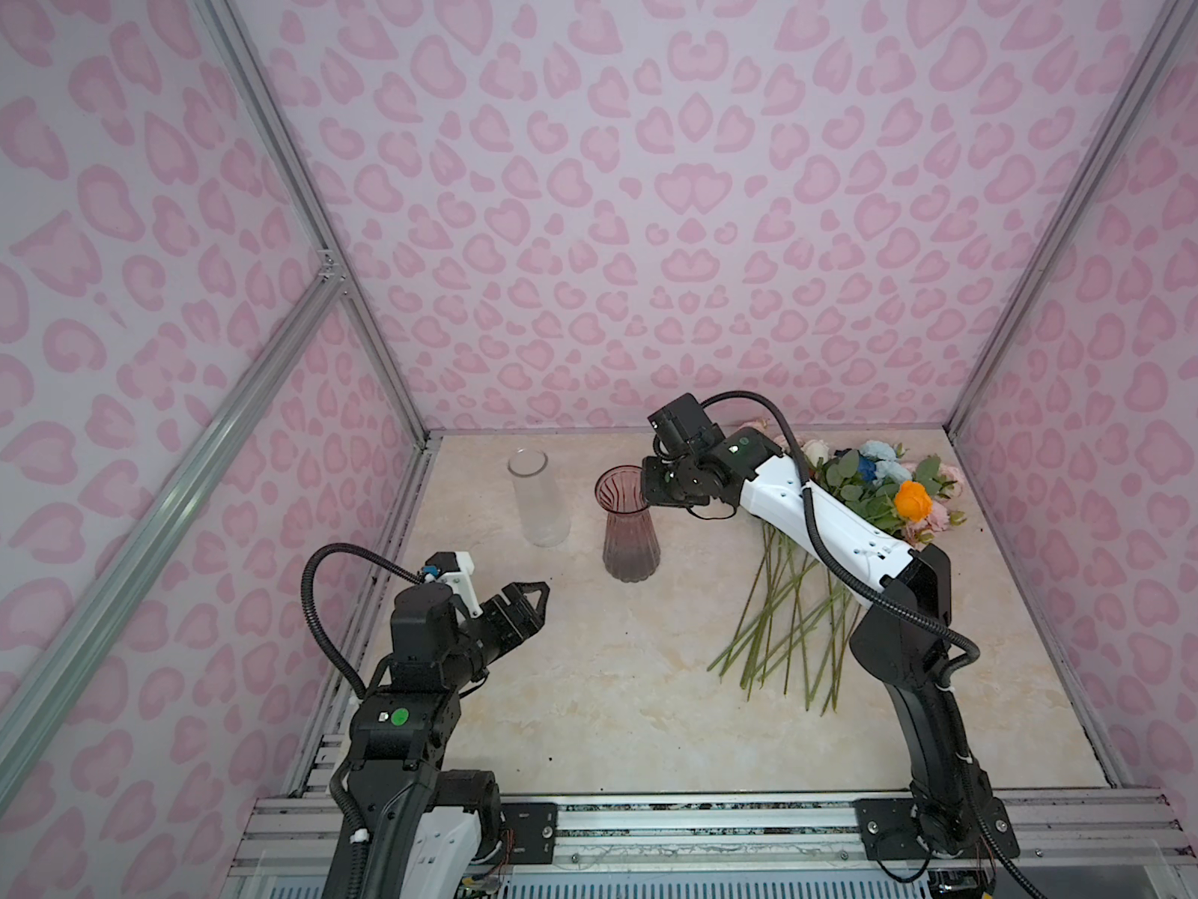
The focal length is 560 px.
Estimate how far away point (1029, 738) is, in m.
0.831
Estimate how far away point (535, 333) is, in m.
1.083
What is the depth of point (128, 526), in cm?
60.1
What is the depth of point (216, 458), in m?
0.675
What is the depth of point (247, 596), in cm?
77.1
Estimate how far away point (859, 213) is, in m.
0.922
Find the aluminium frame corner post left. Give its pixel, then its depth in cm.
(284, 154), 80.7 cm
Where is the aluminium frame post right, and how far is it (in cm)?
(1002, 342), 106.6 cm
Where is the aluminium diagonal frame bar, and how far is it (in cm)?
(99, 600), 54.1 cm
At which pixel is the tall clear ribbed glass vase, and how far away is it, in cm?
(527, 462), 92.1 cm
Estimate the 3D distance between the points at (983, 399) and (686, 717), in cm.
88.9
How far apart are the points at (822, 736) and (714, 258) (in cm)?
79.7
